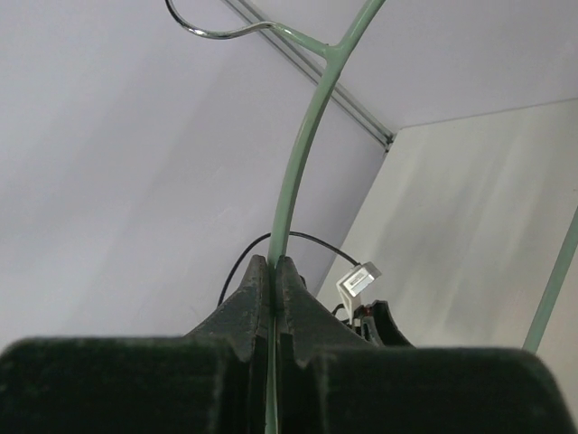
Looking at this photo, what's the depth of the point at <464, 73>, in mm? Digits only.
717

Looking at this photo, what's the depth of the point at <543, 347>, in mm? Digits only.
502

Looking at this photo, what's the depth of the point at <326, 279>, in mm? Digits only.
914

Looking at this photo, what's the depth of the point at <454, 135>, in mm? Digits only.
832

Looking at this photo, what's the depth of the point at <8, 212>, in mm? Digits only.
661

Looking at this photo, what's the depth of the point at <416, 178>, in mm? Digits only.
852

